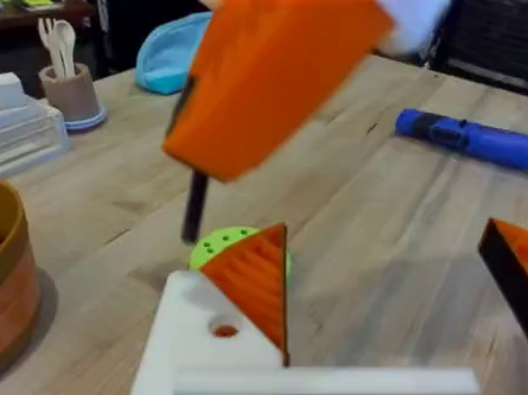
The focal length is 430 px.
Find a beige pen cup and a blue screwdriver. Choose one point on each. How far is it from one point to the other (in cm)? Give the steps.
Beige pen cup: pixel (70, 90), depth ≈ 53.3 cm
Blue screwdriver: pixel (510, 148), depth ≈ 57.0 cm
Difference across the image ≈ 56.7 cm
Depth difference = 57.0 - 53.3 = 3.7 cm
Straight-line distance = √(difference across the image² + depth difference²) = √(56.7² + 3.7²) = 56.8 cm
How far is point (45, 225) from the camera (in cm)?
41.8
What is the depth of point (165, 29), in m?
0.64
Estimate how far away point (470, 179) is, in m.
0.56
